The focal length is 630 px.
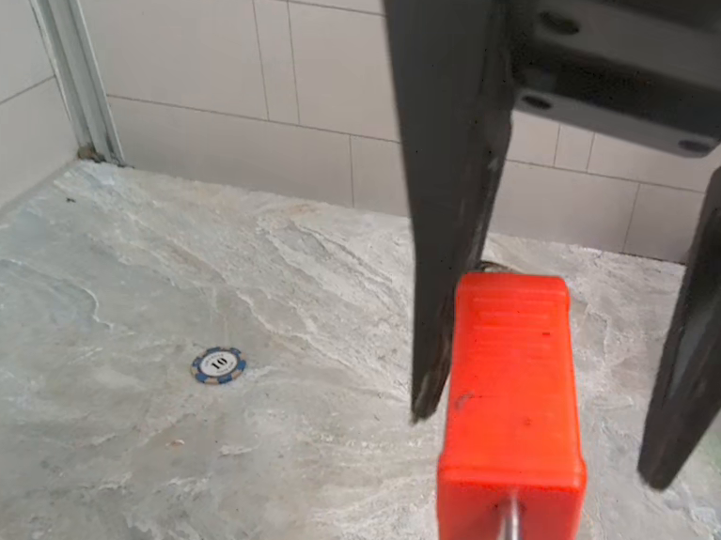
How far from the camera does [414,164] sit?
0.116 metres

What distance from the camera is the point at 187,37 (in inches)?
30.63

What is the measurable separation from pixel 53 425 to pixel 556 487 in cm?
48.6

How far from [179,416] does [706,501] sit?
0.390 meters

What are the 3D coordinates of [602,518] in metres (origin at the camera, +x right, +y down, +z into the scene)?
(0.165, 0.160, 0.392)

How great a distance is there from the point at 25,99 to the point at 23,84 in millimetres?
14

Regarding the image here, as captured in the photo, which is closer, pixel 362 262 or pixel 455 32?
pixel 455 32

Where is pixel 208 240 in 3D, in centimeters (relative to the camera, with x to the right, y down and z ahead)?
(-14.4, -2.1, 68.4)

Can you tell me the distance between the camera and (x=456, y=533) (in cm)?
8.7

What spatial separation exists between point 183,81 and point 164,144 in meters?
0.088

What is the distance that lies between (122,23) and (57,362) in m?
0.404

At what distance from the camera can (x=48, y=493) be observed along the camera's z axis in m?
0.445

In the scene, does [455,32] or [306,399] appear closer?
[455,32]

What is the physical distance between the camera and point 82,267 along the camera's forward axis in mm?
654

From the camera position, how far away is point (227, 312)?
1.940ft

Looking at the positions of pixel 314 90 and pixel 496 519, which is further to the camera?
pixel 314 90

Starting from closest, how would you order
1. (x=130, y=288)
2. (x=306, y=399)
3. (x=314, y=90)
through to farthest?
(x=306, y=399), (x=130, y=288), (x=314, y=90)

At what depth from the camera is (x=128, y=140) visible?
0.875 metres

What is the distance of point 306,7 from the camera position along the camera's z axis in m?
0.715

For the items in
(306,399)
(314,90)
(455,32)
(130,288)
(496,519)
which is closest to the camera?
(496,519)

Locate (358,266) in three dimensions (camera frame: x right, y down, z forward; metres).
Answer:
(0.003, 0.001, 0.641)

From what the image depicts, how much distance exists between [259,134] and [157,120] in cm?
12.8

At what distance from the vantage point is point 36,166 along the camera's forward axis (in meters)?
0.806
